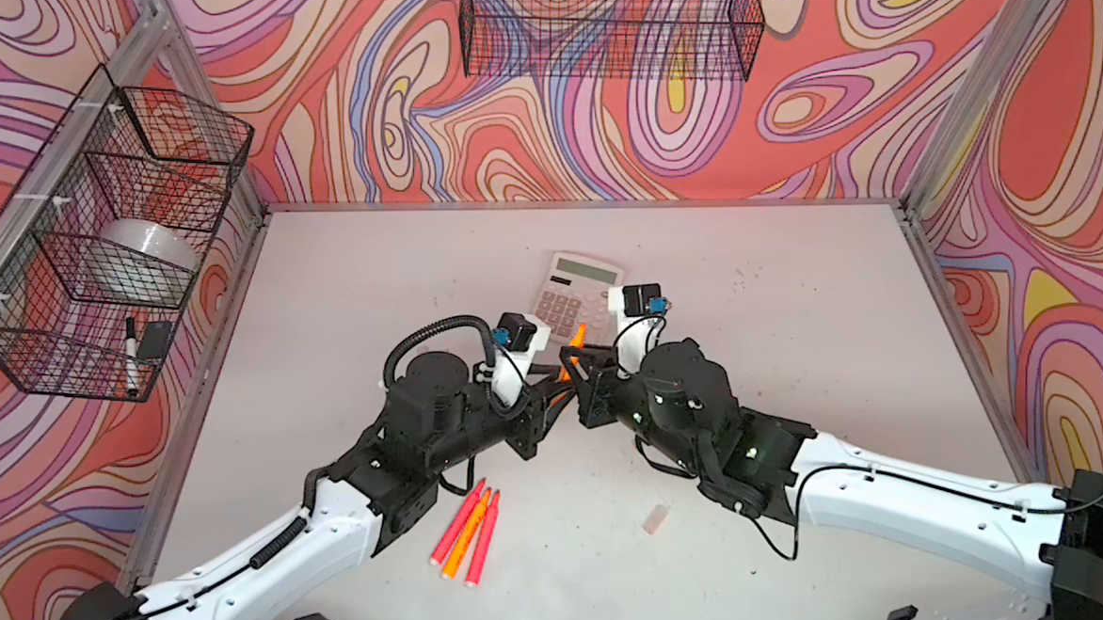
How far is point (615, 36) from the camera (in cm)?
105.1
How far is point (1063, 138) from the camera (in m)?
0.907
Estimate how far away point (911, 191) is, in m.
1.271
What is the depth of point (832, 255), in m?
1.185
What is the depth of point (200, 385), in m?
1.048
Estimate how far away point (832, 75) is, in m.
1.101
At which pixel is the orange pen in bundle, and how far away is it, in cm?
(476, 513), 86.9 cm
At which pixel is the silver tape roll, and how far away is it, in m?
(135, 262), 0.710 m
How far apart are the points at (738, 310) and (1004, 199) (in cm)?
42.5
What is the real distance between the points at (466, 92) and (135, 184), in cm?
50.6
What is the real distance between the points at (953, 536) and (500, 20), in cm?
85.5
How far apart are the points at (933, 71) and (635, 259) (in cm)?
55.9
